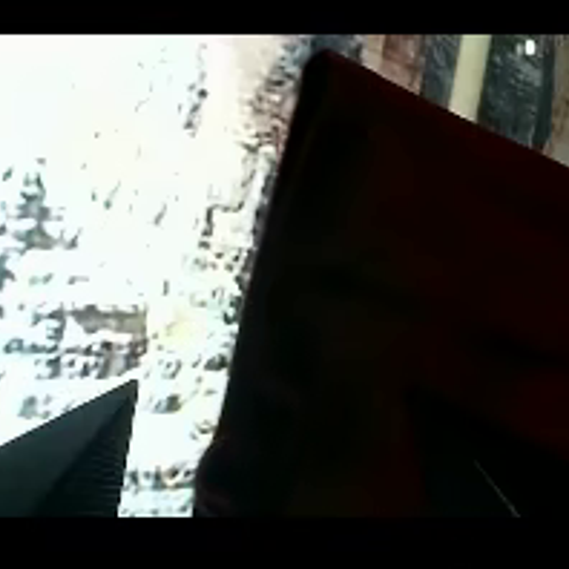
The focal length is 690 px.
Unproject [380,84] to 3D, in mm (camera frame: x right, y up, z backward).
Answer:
(34, 70, -245)

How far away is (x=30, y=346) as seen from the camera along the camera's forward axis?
0.187 meters

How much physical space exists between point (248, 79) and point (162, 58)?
0.030 metres

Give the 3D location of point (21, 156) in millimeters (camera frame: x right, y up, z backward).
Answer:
(-71, 34, -183)

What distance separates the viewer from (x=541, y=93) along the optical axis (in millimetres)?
300

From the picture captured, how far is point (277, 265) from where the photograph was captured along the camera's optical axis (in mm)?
228

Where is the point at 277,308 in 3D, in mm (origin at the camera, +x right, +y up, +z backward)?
(-2, -8, -229)

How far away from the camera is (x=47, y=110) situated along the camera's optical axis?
18.6cm

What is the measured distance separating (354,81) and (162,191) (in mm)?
81

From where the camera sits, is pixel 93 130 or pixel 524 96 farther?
pixel 524 96

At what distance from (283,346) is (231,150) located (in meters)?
0.066

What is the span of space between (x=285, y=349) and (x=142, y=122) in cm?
8.6

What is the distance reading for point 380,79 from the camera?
24.6cm

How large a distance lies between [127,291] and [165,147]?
4.4 centimetres

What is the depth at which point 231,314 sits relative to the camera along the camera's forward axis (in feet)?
0.723

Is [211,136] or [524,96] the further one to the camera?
[524,96]

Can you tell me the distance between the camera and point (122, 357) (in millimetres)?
201

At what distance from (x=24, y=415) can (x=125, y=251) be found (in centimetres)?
5.4

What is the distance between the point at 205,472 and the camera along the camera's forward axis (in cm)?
21.8

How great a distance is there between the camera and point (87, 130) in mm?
192
